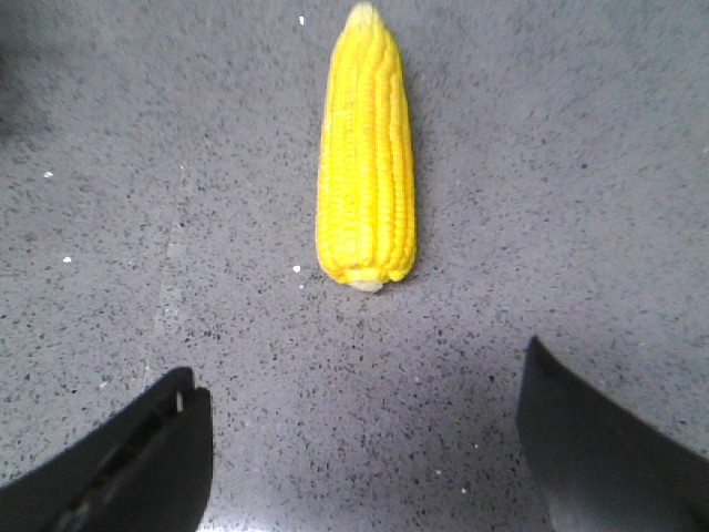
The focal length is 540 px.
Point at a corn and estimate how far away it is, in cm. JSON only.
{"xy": [366, 224], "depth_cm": 26.1}
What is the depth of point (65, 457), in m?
0.080
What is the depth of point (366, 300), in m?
0.294
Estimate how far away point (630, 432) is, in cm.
8.2
